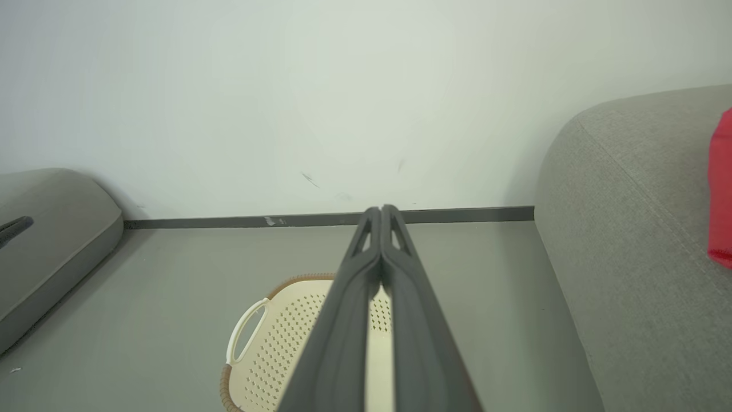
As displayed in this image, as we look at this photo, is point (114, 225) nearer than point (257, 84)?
No

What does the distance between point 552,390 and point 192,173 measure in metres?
1.01

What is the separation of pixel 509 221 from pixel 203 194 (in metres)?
0.93

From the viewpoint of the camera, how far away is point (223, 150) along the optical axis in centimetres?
76.6

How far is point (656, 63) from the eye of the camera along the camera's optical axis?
435 mm

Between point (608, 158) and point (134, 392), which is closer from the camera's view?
point (608, 158)

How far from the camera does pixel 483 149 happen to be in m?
0.60

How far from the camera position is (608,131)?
36.1 centimetres

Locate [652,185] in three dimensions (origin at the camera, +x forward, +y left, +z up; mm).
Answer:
(273, -290, 19)

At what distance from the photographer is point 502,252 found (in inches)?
25.66

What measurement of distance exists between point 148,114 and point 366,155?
24.15 inches

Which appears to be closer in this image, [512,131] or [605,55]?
[605,55]

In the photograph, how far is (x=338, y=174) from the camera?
734 mm

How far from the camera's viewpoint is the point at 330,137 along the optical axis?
2.191 ft

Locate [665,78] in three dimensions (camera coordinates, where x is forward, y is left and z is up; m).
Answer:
(0.443, -0.504, 0.214)

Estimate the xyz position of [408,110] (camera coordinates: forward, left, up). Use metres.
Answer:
(0.587, -0.086, 0.197)

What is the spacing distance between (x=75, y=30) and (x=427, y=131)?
87.1 centimetres

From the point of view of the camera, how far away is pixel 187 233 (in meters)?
0.99

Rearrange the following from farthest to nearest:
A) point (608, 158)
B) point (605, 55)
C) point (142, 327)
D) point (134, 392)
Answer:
point (142, 327)
point (134, 392)
point (605, 55)
point (608, 158)

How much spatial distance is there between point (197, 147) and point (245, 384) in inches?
25.39

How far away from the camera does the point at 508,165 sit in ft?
2.02

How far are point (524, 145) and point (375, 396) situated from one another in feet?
1.81

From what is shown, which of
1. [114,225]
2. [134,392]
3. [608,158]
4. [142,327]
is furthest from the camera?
[114,225]
